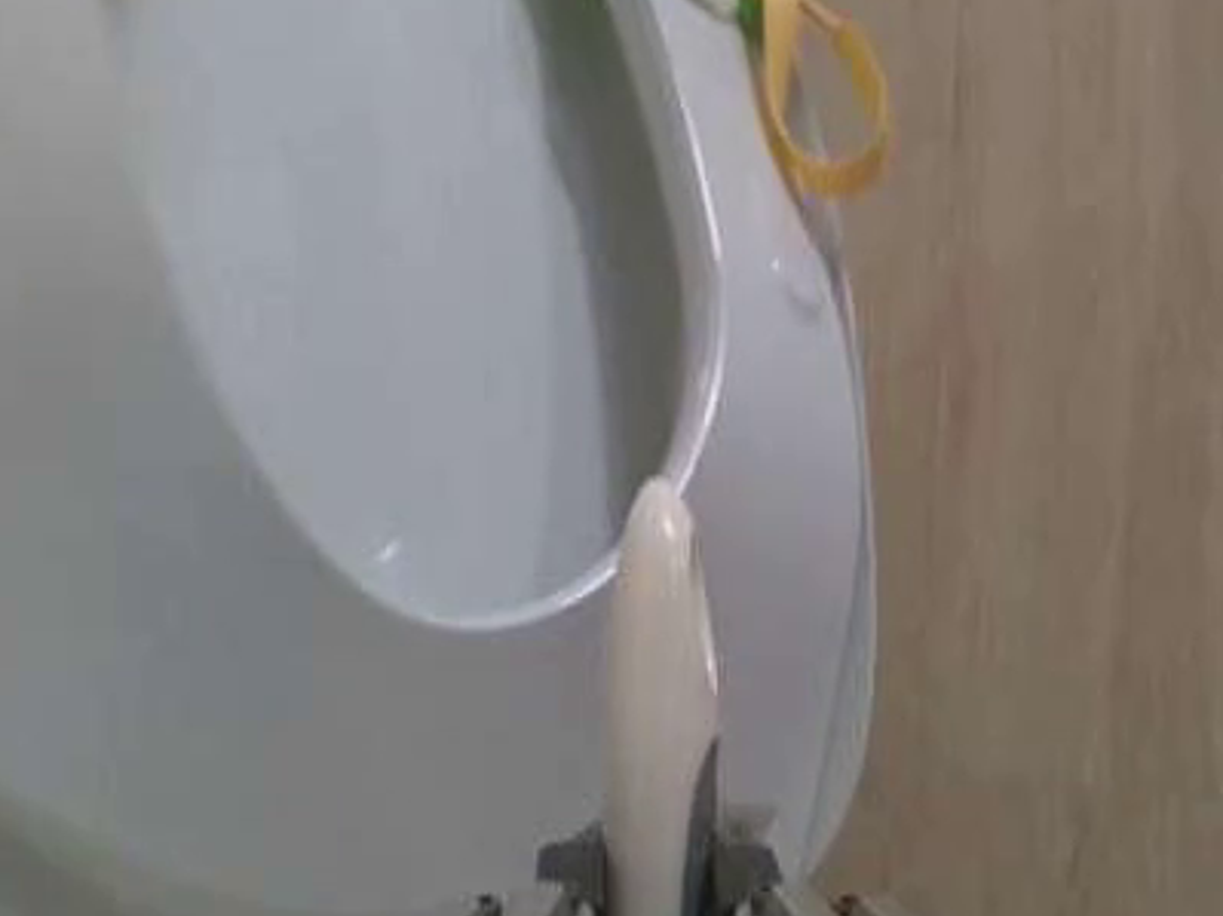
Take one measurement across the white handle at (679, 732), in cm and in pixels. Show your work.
Actual size ≈ 2.1 cm
Edges: (609, 731), (720, 733)
Apparent size = √((720 − 609)² + (733 − 731)²) = 111 px
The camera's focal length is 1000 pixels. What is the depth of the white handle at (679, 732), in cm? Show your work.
Depth = focal length × actual size ÷ apparent size = 1000 × 2.1 ÷ 111 = 18.9 cm
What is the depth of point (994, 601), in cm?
64.5
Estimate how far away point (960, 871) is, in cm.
62.7
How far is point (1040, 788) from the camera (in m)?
0.604
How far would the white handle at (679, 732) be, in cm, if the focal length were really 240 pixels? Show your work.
Depth = focal length × actual size ÷ apparent size = 240 × 2.1 ÷ 111 = 4.5 cm
